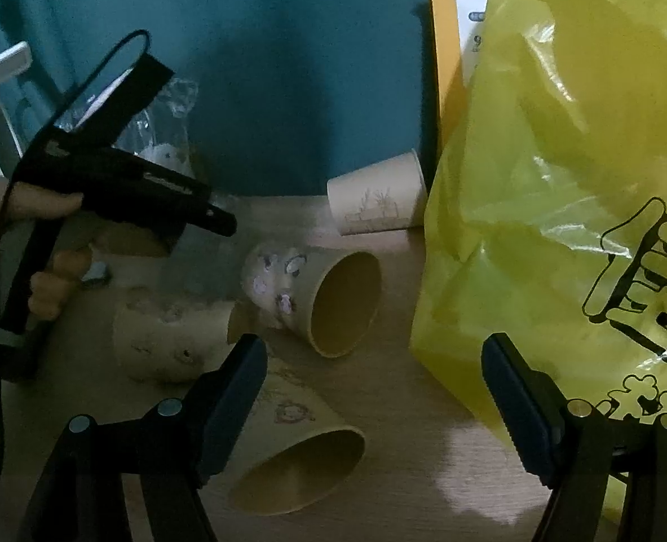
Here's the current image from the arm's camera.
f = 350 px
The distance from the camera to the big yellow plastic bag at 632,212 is 9.4 centimetres.
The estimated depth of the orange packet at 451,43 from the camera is 17.5 centimetres.
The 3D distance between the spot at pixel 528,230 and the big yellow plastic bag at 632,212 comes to 4.5 centimetres.
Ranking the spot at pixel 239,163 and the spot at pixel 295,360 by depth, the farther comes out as the spot at pixel 239,163.
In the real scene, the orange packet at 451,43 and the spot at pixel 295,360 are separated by 23.4 centimetres, point to point.
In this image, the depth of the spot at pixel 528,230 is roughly 12.5 centimetres.
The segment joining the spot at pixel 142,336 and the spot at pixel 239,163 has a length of 26.7 centimetres.
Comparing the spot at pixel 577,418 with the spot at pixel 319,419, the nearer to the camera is the spot at pixel 577,418.
